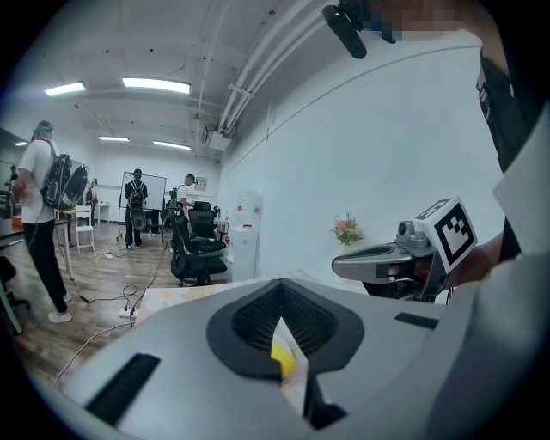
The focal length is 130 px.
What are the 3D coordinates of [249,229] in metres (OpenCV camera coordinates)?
(-0.276, 0.163, 1.326)

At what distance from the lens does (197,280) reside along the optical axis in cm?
116.8

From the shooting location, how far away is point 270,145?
1263 millimetres

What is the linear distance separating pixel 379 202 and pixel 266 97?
188.2cm

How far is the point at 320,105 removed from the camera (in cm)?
76.2

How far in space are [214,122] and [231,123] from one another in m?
0.599

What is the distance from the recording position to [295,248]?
91.3cm

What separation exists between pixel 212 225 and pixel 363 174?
1.893 meters

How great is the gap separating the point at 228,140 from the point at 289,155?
1.614m

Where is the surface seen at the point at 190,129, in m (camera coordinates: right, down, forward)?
(-1.664, -1.632, 1.985)

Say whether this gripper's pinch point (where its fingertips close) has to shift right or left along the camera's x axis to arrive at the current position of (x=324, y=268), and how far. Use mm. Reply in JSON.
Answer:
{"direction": "right", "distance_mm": 273}

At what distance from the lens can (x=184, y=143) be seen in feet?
7.234

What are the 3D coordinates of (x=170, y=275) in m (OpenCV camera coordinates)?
(-1.288, 0.760, 1.238)

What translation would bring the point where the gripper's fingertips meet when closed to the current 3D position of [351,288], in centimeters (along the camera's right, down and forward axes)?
(32.3, 28.0, 37.2)

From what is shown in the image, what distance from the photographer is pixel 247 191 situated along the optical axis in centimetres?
130.4

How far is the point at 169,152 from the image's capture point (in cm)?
226.2

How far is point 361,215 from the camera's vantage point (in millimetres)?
566

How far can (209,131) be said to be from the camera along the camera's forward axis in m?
1.803

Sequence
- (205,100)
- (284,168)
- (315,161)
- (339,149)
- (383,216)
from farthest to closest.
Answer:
(205,100) → (284,168) → (315,161) → (339,149) → (383,216)

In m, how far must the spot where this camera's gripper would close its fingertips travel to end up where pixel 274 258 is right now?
1.058

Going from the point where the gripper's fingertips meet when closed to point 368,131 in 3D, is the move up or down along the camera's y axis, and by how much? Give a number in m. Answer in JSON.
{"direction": "up", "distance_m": 0.484}

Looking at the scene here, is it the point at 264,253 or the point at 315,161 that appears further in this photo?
the point at 264,253

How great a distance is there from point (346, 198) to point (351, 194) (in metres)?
0.032

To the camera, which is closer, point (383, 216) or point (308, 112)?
point (383, 216)

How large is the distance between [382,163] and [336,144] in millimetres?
302

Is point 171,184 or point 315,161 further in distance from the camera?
point 171,184

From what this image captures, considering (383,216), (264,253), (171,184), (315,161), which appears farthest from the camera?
(171,184)
